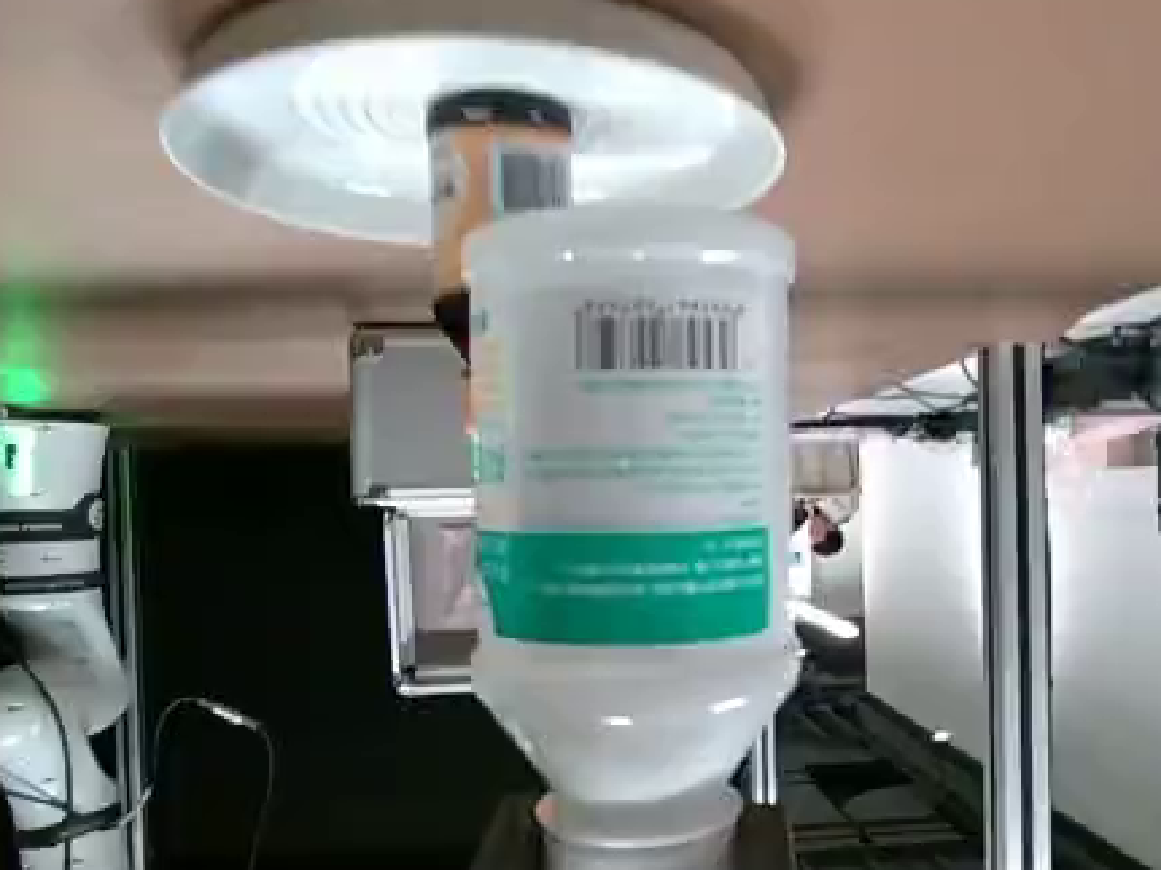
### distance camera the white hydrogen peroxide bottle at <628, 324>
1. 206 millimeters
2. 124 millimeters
2

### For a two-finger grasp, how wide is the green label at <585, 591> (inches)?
0.5 inches

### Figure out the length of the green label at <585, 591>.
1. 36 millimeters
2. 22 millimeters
1

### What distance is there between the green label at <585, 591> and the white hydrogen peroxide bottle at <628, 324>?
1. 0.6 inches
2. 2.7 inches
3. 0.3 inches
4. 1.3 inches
4

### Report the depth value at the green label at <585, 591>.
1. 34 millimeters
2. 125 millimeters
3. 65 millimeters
2

